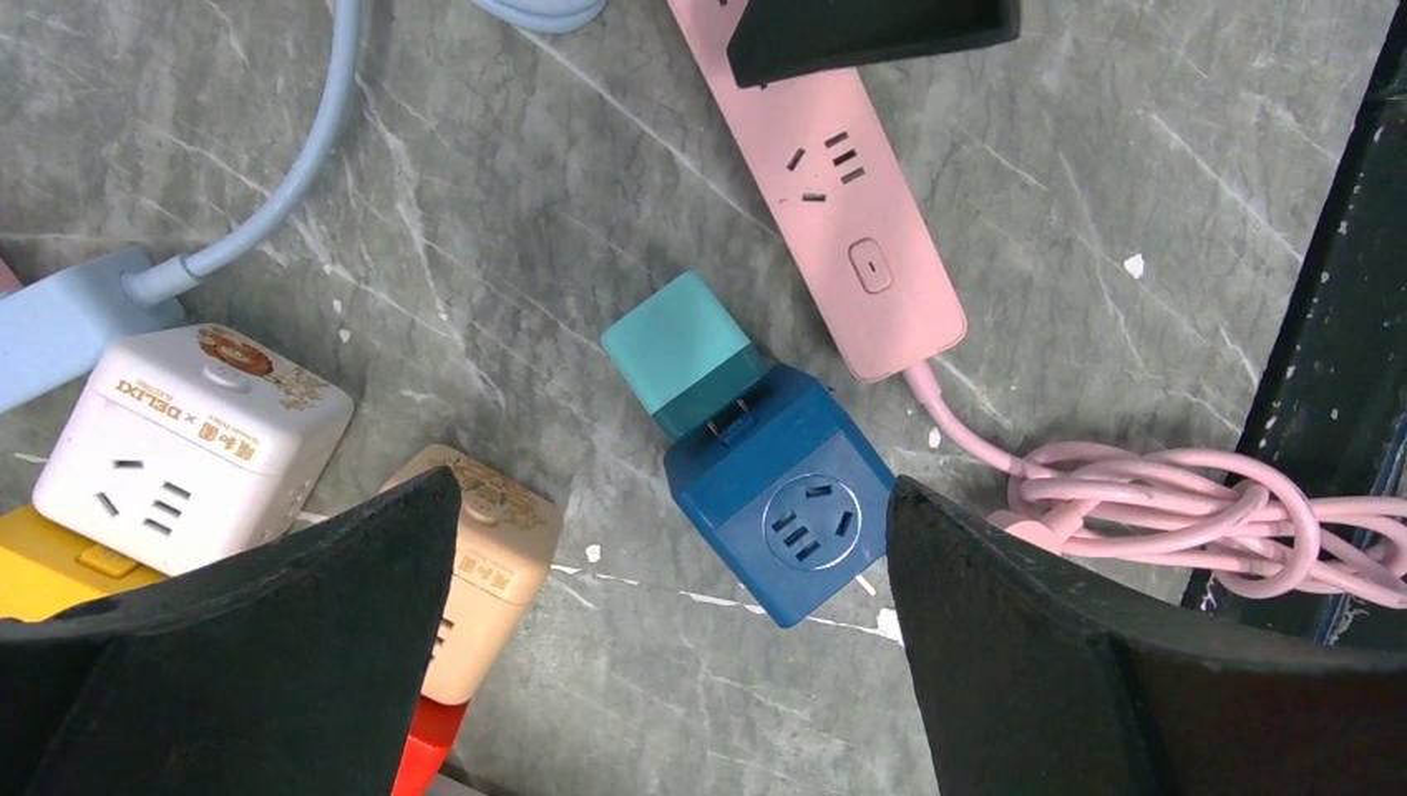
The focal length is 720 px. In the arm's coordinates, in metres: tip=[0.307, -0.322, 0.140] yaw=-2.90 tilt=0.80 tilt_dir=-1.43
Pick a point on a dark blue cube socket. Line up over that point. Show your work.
Dark blue cube socket: pixel (778, 473)
Spot straight below the gripper: (656, 428)
Offset right in the picture ~ 0.036 m
Offset up in the picture ~ -0.010 m
Picture right, in the arm's axes = (cos(yaw), sin(yaw)) = (cos(-2.90), sin(-2.90)) = (-0.971, -0.239)
Picture up, in the arm's axes = (-sin(yaw), cos(yaw)) = (0.239, -0.971)
Move = offset right * picture right + offset up * picture up = 0.036 * (-0.971, -0.239) + (-0.010) * (0.239, -0.971) = (-0.037, 0.001) m
New position = tip + move = (0.307, -0.322) + (-0.037, 0.001) = (0.270, -0.321) m
Distance to move = sqrt((-0.037)**2 + 0.001**2) = 0.037 m
Lined up already (within 0.02 m)? 0.037 >= 0.02, so no
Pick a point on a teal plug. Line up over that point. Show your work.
Teal plug: pixel (686, 357)
Spot straight below the gripper: (656, 428)
Offset right in the picture ~ 0.009 m
Offset up in the picture ~ 0.024 m
Picture right, in the arm's axes = (cos(yaw), sin(yaw)) = (cos(-2.90), sin(-2.90)) = (-0.971, -0.239)
Picture up, in the arm's axes = (-sin(yaw), cos(yaw)) = (0.239, -0.971)
Move = offset right * picture right + offset up * picture up = 0.009 * (-0.971, -0.239) + 0.024 * (0.239, -0.971) = (-0.003, -0.025) m
New position = tip + move = (0.307, -0.322) + (-0.003, -0.025) = (0.304, -0.347) m
Distance to move = sqrt((-0.003)**2 + (-0.025)**2) = 0.025 m
Lined up already (within 0.02 m)? 0.025 >= 0.02, so no
